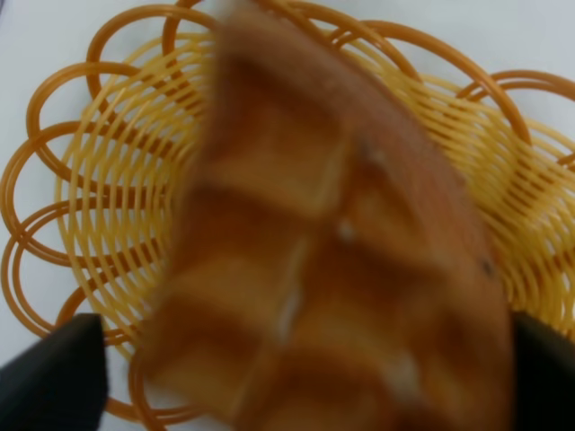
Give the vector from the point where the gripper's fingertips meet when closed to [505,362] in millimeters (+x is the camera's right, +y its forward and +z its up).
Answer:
(41, -9, 0)

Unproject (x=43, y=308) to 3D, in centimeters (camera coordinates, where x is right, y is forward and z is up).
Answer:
(-9.1, 20.6, -3.4)

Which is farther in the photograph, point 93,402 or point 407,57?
point 407,57

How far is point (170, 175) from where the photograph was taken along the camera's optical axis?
0.191 m

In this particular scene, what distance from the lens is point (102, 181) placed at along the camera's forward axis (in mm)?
193

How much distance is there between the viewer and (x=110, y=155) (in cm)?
19.4

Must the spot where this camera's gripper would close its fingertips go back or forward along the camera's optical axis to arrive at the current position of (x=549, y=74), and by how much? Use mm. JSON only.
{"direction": "forward", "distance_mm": 45}

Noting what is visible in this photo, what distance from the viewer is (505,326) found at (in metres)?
0.113

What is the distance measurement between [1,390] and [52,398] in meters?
0.010

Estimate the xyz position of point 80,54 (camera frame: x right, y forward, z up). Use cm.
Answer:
(-7.9, 20.9, 6.1)

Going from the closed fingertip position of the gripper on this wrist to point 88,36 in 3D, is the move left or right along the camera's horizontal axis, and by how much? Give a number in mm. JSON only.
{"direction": "left", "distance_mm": 78}

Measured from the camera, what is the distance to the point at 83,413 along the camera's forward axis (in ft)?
0.350

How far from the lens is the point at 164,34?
0.192 metres

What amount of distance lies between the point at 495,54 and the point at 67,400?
15.4 centimetres

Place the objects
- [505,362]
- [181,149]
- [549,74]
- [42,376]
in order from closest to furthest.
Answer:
[42,376] < [505,362] < [549,74] < [181,149]

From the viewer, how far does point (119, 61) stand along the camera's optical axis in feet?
0.669

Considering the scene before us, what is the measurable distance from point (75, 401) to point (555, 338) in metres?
0.090

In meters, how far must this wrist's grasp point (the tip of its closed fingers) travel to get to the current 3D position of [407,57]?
0.106

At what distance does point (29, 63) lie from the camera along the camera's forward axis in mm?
213

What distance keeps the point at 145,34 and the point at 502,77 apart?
4.93 inches

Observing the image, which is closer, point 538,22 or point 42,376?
point 42,376

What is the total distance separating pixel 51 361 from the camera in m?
0.094

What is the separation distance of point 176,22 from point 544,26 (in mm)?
120

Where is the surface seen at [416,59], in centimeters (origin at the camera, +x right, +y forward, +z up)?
(4.1, 17.8, 5.1)

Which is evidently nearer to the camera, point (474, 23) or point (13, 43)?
point (474, 23)

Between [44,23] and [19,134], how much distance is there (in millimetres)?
44

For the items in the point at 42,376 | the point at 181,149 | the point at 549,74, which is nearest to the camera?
the point at 42,376
